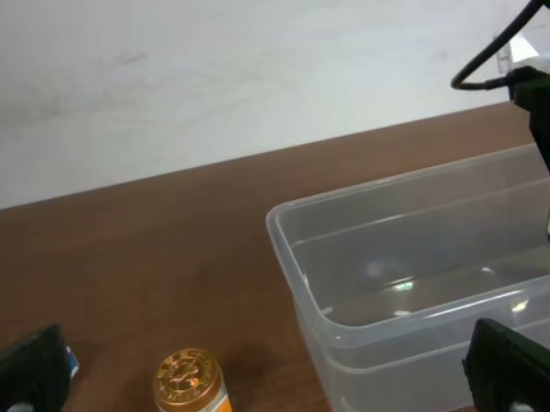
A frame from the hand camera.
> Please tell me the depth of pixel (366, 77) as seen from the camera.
Around 62.2 cm.
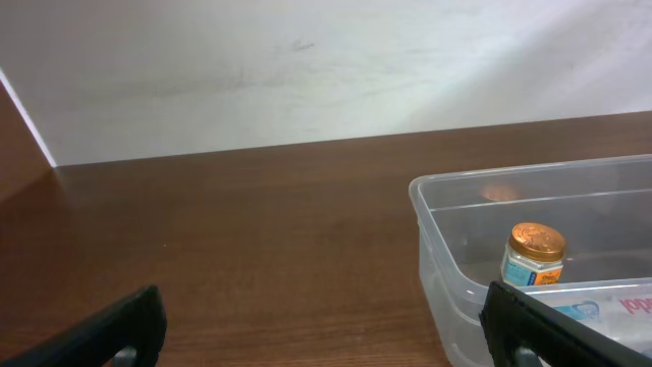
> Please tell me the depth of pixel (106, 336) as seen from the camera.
Around 7.1 cm.
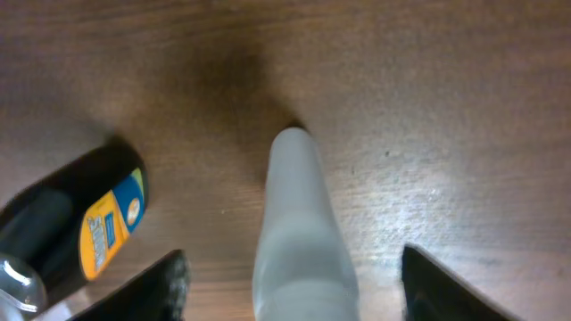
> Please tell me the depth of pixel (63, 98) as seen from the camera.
Around 15.5 cm.
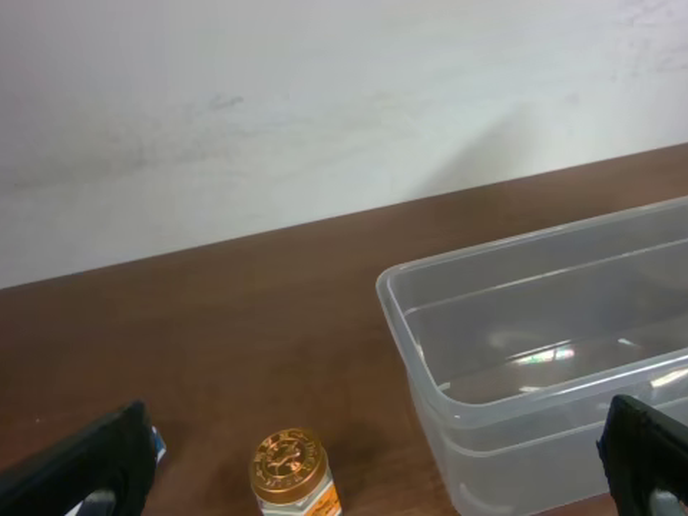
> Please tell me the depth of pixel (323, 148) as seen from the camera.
Around 59.7 cm.
